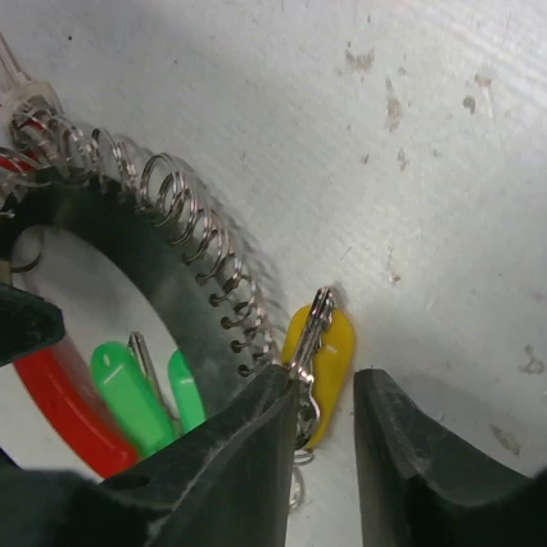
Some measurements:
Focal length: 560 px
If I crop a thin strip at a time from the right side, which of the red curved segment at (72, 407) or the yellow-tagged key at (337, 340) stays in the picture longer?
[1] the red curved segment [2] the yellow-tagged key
1
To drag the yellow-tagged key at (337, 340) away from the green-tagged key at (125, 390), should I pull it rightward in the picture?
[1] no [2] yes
2
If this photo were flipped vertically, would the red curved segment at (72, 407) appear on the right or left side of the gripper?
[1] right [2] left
2
